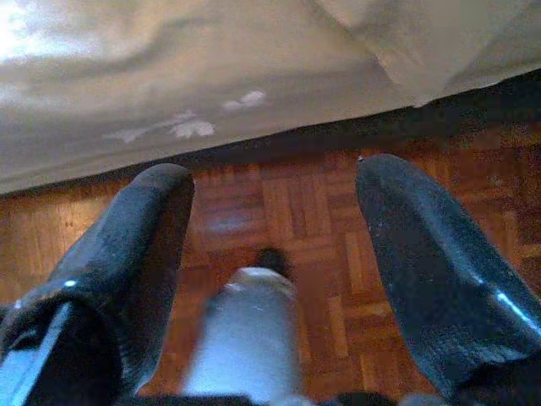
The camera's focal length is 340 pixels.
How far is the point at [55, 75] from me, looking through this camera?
258 mm.
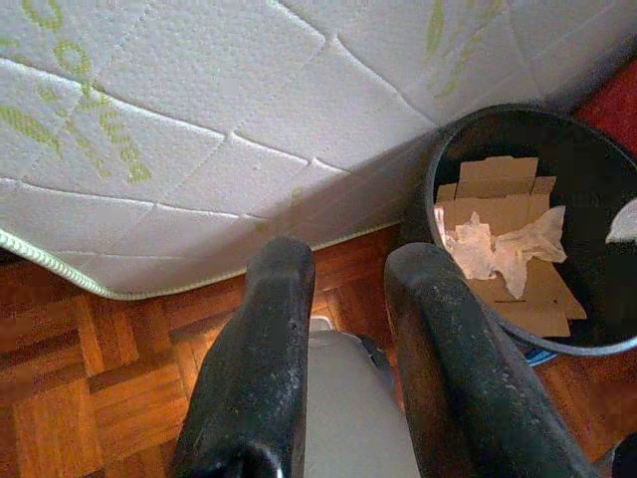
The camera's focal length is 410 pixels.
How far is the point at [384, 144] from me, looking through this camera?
427 mm.
